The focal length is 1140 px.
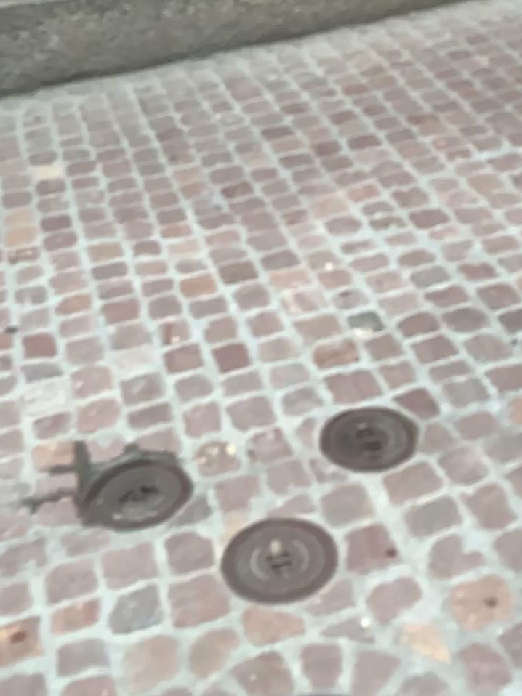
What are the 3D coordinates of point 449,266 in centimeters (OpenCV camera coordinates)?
(47, -20, 283)

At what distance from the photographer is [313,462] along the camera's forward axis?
232cm

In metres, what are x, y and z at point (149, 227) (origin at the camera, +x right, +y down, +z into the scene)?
(-0.31, -0.33, 3.14)

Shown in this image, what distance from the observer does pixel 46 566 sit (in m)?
2.17

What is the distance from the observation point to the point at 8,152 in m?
3.62

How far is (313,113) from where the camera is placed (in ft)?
11.9

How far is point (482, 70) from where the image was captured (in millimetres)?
3765

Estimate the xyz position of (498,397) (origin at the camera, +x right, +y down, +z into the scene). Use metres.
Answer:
(0.50, 0.10, 2.42)

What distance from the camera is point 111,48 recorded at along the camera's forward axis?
3.99 m

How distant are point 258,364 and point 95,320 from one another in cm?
45

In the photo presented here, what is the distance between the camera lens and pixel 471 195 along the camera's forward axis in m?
3.10

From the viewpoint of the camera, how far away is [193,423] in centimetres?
246

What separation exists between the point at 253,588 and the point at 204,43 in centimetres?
251

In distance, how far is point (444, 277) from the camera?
9.18ft
